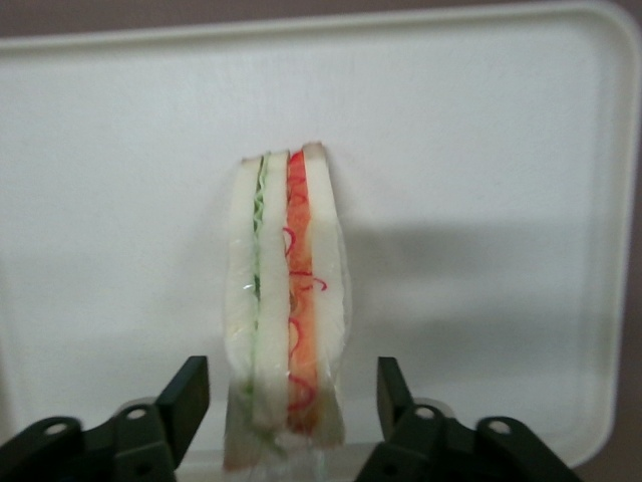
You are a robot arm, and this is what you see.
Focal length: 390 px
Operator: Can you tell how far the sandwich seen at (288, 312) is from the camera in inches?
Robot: 5.8 inches
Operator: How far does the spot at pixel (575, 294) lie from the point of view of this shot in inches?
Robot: 9.1 inches
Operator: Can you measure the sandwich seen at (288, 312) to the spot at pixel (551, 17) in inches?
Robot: 8.0 inches
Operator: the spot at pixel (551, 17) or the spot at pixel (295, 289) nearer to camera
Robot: the spot at pixel (295, 289)
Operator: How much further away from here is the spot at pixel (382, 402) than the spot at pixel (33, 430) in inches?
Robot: 1.4 inches
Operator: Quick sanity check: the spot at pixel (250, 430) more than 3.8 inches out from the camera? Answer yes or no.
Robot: yes
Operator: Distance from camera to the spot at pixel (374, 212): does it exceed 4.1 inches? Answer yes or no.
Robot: yes
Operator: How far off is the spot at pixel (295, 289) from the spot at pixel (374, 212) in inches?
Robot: 3.4 inches
